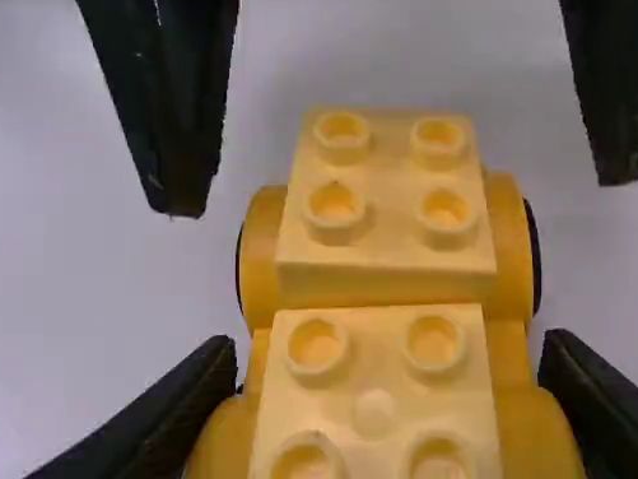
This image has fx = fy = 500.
Straight-line range from the fingertips to the block at 377,393: 2.9 cm.
